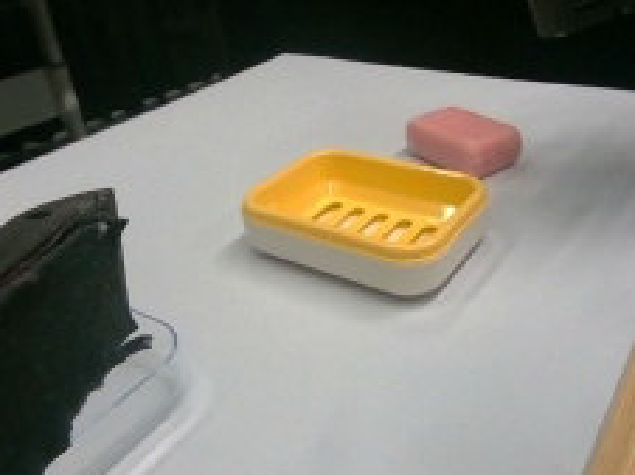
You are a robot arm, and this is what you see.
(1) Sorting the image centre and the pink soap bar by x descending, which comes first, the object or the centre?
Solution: the object
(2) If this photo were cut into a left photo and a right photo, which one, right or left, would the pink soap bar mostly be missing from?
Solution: left
